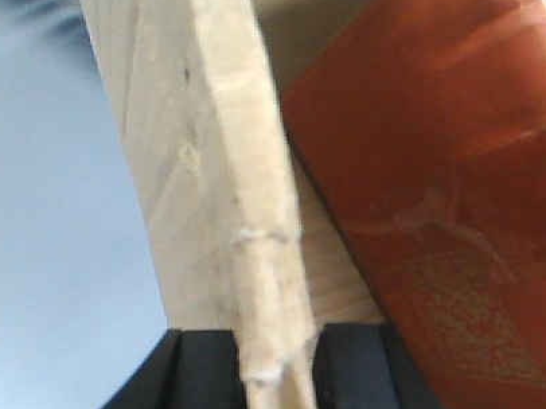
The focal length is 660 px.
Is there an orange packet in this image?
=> yes
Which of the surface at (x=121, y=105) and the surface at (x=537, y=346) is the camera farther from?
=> The surface at (x=537, y=346), by depth.
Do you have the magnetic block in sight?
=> no
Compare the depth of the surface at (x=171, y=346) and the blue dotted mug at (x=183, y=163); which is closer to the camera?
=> I can't find the blue dotted mug in this picture.
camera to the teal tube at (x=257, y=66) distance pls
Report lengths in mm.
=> I can't spot any teal tube.
